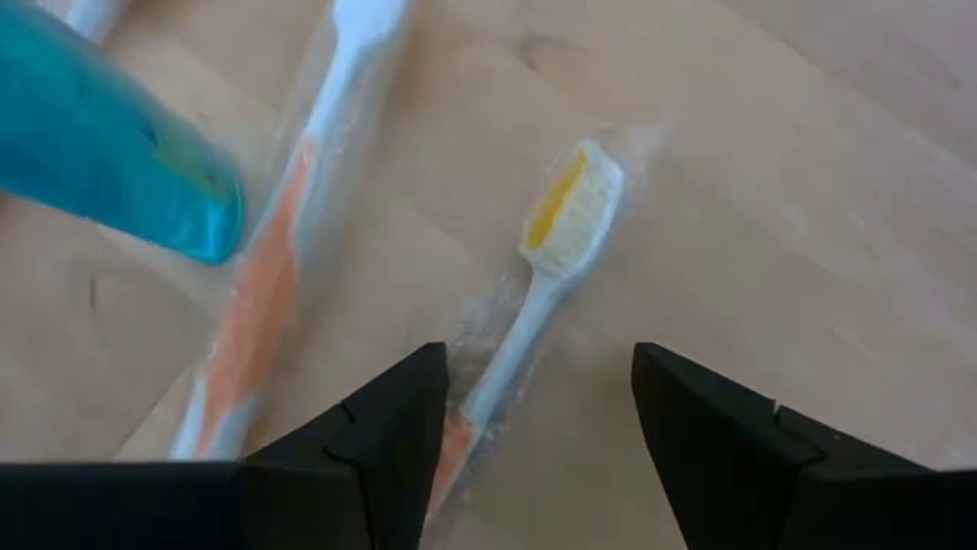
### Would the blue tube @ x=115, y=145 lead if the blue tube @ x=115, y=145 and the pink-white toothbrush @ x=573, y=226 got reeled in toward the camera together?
Yes.

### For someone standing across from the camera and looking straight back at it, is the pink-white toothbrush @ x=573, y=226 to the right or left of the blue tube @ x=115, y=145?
Left.

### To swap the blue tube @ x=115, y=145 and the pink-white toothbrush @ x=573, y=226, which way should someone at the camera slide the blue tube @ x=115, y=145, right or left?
Right.

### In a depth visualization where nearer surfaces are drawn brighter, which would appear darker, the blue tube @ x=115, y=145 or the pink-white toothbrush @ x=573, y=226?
The pink-white toothbrush.

